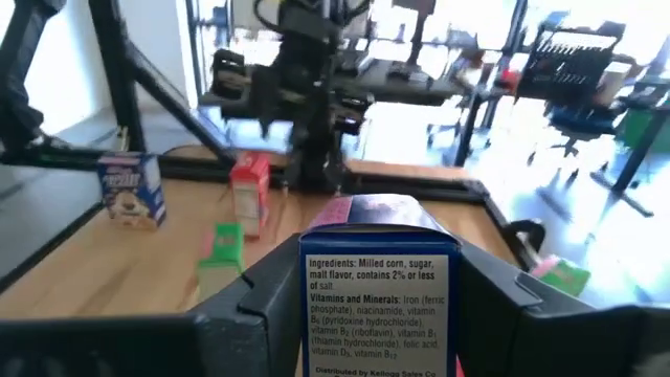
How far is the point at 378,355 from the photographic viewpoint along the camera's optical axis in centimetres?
8.5

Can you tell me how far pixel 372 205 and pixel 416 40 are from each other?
1437mm

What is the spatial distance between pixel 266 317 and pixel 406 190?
0.698m

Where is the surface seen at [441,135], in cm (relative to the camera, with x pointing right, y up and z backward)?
(100.1, 54.5, -344.1)

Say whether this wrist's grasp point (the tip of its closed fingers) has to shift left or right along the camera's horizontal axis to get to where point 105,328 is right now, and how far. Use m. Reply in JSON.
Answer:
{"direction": "left", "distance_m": 0.036}

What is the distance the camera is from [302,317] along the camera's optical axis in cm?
8.6

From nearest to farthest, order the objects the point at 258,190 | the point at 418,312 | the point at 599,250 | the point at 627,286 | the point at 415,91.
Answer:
the point at 418,312 → the point at 258,190 → the point at 415,91 → the point at 627,286 → the point at 599,250

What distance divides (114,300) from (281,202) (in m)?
0.316

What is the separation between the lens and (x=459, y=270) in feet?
0.277

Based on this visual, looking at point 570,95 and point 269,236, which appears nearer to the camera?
point 269,236

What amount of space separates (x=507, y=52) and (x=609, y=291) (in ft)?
7.477

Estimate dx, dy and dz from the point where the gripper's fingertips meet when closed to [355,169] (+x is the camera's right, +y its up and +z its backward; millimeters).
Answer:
(22, 67, -704)

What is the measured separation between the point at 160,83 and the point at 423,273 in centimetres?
67.5

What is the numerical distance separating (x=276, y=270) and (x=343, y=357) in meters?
0.030

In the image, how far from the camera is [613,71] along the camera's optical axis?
2.123m

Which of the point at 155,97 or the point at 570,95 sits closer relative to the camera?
the point at 155,97

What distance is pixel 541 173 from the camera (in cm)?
304.9

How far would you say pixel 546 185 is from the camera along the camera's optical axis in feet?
9.322

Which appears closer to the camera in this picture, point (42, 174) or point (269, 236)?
point (269, 236)

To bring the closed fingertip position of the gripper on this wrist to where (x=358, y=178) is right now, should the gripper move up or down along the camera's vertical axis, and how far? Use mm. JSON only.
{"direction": "up", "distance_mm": 43}

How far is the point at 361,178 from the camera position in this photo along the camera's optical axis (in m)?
0.756

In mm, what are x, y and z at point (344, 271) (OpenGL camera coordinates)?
(1, -20, -84)

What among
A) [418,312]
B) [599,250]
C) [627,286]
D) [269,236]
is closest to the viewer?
[418,312]

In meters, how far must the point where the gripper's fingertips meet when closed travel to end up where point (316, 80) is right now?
0.334

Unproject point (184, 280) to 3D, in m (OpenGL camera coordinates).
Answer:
(-0.220, -0.127, -0.476)

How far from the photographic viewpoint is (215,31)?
3.295 m

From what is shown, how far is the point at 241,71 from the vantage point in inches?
15.30
